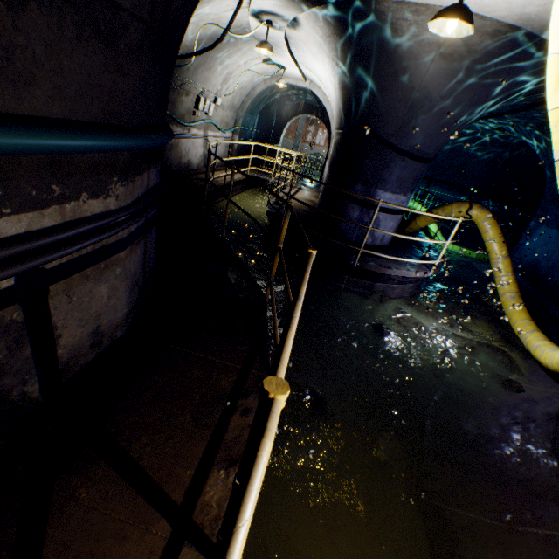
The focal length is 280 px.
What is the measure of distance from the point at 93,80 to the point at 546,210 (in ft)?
39.4

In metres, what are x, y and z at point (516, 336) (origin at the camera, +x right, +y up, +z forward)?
(4.99, -1.20, 5.89)

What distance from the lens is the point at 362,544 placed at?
2.40 metres

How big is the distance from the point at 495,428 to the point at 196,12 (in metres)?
8.25

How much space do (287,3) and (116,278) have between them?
5.39m

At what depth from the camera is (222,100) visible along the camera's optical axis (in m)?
10.1

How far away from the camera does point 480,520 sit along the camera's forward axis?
2641 mm

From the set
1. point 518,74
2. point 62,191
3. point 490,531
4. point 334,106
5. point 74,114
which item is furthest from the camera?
point 334,106

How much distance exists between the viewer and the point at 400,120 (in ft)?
18.0

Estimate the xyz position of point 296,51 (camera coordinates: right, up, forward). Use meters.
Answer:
(0.45, 6.04, 7.39)

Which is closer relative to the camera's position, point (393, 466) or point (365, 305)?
point (393, 466)

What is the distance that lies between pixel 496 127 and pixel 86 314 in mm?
12974

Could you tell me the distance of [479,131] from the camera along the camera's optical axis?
1110cm

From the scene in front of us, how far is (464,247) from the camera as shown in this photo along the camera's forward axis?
13188 millimetres

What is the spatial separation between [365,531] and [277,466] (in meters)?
0.92

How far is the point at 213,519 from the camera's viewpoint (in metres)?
1.52

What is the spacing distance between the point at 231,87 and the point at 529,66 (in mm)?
8753

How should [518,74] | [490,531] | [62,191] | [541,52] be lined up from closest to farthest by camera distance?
1. [62,191]
2. [490,531]
3. [541,52]
4. [518,74]

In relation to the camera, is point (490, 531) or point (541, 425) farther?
point (541, 425)

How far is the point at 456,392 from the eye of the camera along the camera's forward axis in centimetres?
419

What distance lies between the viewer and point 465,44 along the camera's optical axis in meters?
4.14

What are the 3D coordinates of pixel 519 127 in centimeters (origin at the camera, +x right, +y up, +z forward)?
(763, 485, 890)

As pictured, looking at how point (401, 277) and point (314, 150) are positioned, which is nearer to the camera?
point (401, 277)
